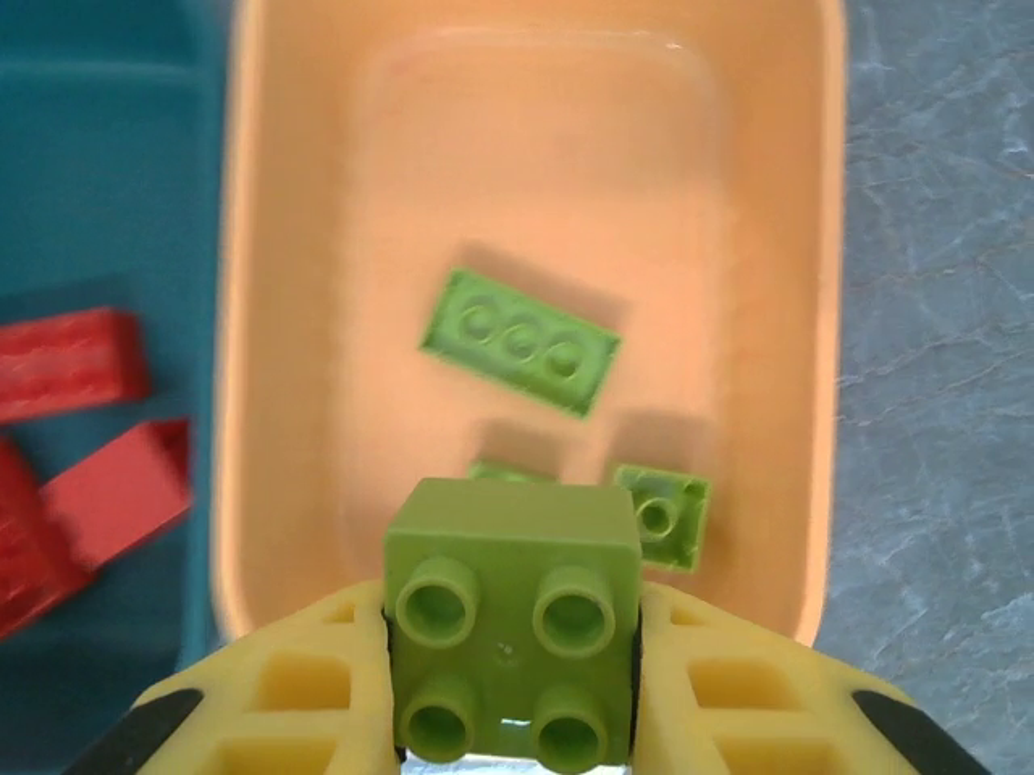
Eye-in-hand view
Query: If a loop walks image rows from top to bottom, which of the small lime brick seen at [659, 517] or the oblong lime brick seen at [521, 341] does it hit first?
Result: the oblong lime brick
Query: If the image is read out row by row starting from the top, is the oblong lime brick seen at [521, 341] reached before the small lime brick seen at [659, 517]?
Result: yes
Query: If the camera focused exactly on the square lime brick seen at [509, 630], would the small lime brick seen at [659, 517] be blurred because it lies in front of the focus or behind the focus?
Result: behind the focus
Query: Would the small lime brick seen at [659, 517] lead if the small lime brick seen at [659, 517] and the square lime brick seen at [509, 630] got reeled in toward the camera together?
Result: no
